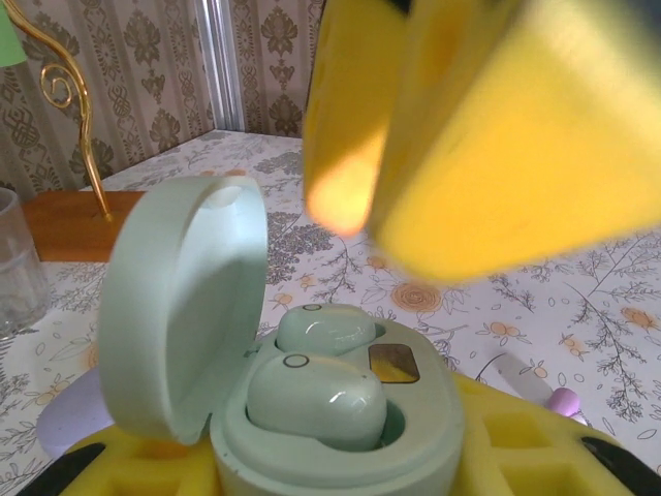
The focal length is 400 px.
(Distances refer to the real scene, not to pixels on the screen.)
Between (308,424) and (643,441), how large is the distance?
9.72 inches

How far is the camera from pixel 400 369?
70 mm

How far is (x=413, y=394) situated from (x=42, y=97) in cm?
57.7

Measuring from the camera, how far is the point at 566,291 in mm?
323

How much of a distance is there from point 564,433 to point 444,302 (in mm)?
258

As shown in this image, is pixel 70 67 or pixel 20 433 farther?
pixel 70 67

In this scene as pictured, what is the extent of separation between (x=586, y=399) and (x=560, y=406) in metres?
0.030

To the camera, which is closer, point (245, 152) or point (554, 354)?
point (554, 354)

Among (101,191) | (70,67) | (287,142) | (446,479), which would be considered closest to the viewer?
(446,479)

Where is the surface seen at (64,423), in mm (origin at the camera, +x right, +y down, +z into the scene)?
(-135, 88, 200)

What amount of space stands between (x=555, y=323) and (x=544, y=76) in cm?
30.4

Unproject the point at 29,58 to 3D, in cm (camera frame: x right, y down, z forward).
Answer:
(-34.4, -21.5, 45.0)

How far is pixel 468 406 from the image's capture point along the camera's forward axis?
70 mm

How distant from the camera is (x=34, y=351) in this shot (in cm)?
27.6

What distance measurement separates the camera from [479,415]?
6.7cm

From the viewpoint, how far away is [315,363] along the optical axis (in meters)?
0.061

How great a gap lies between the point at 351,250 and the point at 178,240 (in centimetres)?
33.6

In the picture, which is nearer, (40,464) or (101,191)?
(40,464)

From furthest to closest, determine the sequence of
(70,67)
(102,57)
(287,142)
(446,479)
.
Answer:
(287,142) → (102,57) → (70,67) → (446,479)

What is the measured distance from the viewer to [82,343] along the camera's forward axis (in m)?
0.283

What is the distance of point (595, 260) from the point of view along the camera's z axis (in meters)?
0.359

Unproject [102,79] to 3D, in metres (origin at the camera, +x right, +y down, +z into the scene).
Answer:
(-0.310, -0.227, 0.534)

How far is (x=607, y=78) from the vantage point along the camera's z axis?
0.110 ft
